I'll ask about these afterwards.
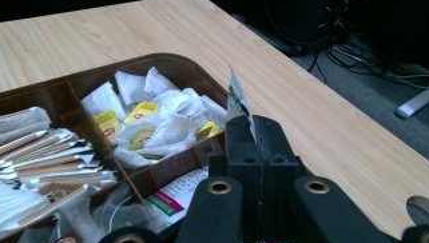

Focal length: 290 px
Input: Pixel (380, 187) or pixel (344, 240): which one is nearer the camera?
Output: Pixel (344, 240).
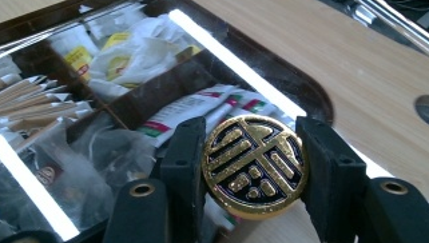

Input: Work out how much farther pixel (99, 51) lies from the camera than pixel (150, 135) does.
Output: Around 5.7 cm.
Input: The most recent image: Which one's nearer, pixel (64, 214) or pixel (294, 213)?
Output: Pixel (64, 214).
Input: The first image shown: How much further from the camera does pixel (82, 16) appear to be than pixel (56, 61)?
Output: Around 8.4 cm.
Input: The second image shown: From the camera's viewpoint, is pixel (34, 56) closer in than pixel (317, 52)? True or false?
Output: True.
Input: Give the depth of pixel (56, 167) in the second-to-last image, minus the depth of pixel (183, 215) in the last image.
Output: 16.4 cm.
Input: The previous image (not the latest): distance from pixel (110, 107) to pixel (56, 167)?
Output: Around 7.6 cm.
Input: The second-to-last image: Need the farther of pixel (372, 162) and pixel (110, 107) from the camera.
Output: Pixel (372, 162).
